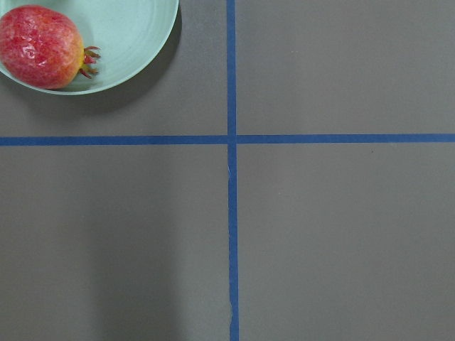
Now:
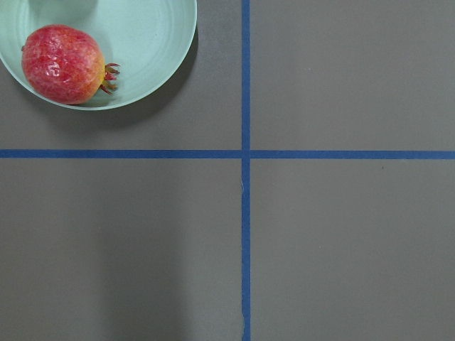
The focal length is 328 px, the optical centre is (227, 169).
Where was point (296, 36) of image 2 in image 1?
[283, 17]
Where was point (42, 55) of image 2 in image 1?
[16, 36]
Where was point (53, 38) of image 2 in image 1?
[27, 18]
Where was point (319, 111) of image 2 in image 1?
[307, 94]
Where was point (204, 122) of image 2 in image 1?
[189, 107]
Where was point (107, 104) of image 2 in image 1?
[88, 89]
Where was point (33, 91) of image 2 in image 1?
[8, 75]
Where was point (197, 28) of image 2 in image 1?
[180, 9]
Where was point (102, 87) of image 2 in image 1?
[81, 71]
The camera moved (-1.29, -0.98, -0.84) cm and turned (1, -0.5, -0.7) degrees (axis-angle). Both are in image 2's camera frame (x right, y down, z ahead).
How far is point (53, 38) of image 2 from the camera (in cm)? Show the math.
In image 1: (27, 18)
Lens distortion: small
With the camera's turn undone = (27, 18) rotated by (-1, 0.5, 0.7) degrees = (34, 23)
Shift in x = 34 - 53 = -19 px
Pixels from centre = 34 - 227 = -193 px
Depth = (focal length * move right - pixels from centre * move ahead) / shift = (328 * (-1.29) - (-193) * (-0.84)) / (-19) = (-423.12 - 162.12) / (-19) = -585.24 / (-19) = 30.8 cm
